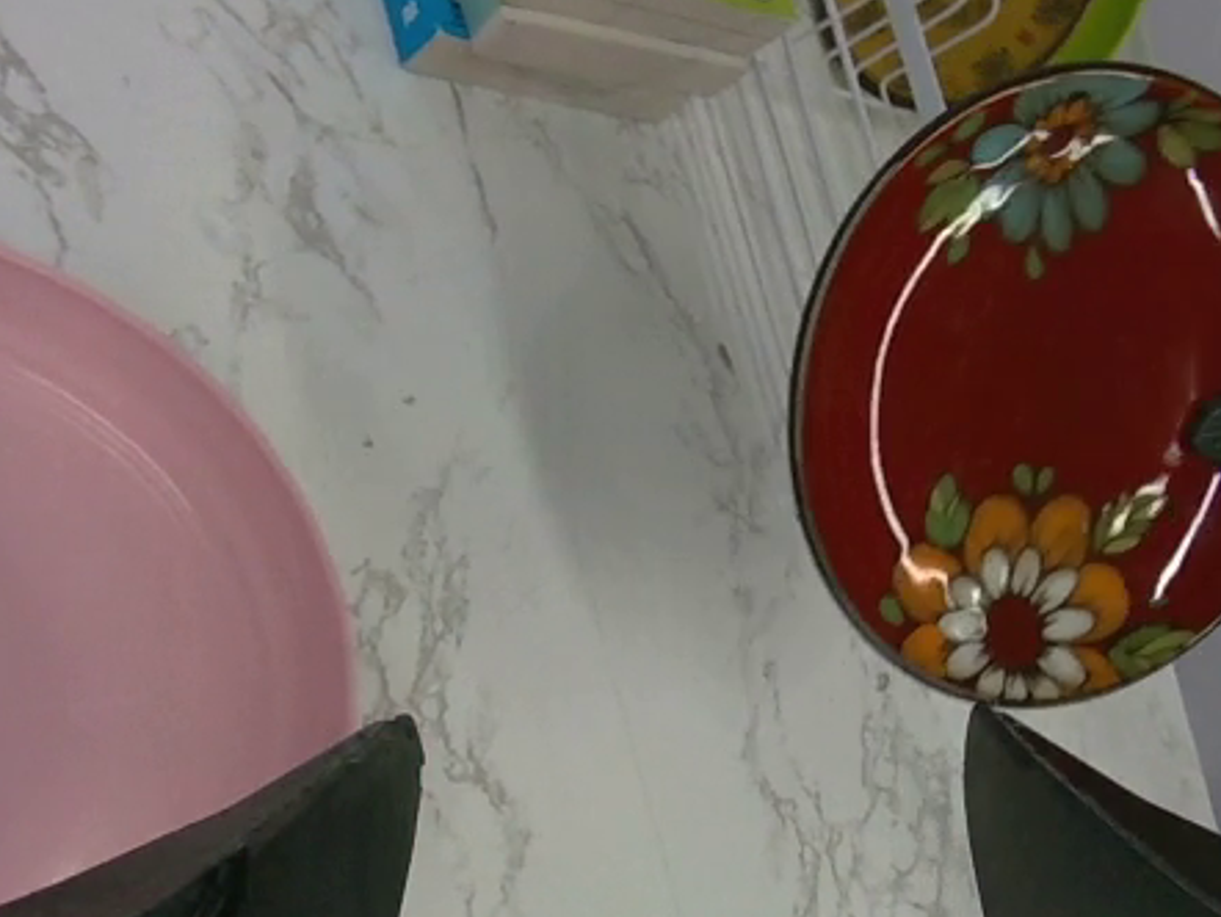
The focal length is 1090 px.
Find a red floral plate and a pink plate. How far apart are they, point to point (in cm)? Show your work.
Red floral plate: pixel (1089, 255), depth ≈ 27.3 cm
Pink plate: pixel (78, 633), depth ≈ 26.0 cm
Difference across the image ≈ 26.7 cm
Depth difference = 27.3 - 26.0 = 1.3 cm
Straight-line distance = sqrt(difference across the image^2 + depth difference^2) = sqrt(26.7^2 + 1.3^2) = 26.7 cm
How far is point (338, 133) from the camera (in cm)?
34.6
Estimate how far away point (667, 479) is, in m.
0.423
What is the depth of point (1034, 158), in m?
0.258
